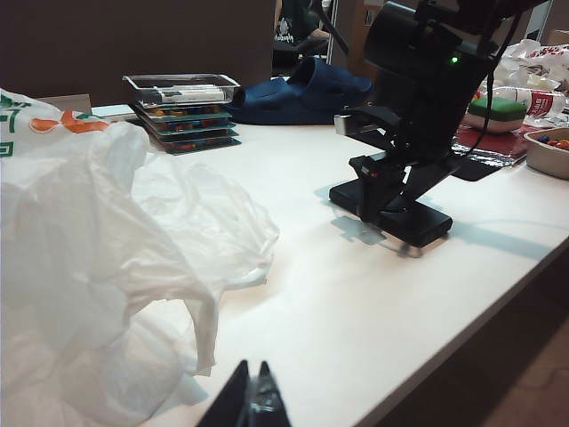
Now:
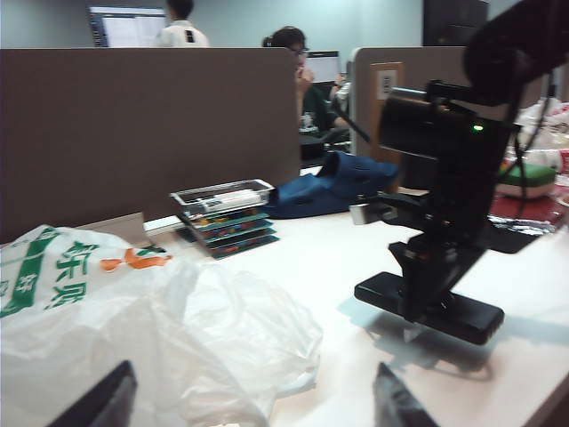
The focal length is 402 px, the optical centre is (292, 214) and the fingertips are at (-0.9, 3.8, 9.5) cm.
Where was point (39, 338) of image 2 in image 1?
out of view
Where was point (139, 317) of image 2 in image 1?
[74, 178]
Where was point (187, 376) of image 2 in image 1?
[128, 247]
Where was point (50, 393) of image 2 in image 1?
out of view
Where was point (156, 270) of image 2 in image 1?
[98, 134]
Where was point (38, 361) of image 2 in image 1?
out of view
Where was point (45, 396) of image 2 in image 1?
out of view
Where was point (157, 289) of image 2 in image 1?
[97, 150]
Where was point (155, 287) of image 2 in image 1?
[94, 147]
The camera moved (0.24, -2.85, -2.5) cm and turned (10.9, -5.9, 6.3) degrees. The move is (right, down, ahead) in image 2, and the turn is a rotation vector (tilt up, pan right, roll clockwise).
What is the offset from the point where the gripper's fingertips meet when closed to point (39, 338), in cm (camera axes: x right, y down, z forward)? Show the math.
In image 1: out of view, so can't triangulate
Depth by eye ≈ 25.3 cm
Right of the camera ≈ -15.8 cm
Down from the camera ≈ 7.7 cm
Offset = (right, down, depth) - fingertips = (-15.8, 7.7, 25.3) - (-0.9, 3.8, 9.5) = (-14.9, 3.9, 15.8) cm
Between the fingers? no
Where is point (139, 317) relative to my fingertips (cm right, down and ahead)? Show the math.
In image 1: (74, 178)
Lens distortion: small
Corrected for the turn = (74, 178) rotated by (-10.9, 5.9, -6.3) degrees = (125, 275)
Parallax in y = 275 - 317 = -42 px
Pixels from centre = 275 - 214 = 61 px
Depth = (focal length × move down - pixels from centre × move ahead) / parallax = (402 × (-2.85) - 61 × (-2.5)) / (-42) = (-1145.7 - (-152.5)) / (-42) = -993.2 / (-42) = 23.6 cm
Right of the camera = (x - centre x) × depth / focal length = (139 - 292) × 23.6 / 402 = -9.0 cm
Down from the camera = (y - centre y) × depth / focal length = (317 - 214) × 23.6 / 402 = 6.0 cm
Offset = (right, down, depth) - fingertips = (-9.0, 6.0, 23.6) - (-0.9, 3.8, 9.5) = (-8.1, 2.2, 14.1) cm
Between the fingers? no
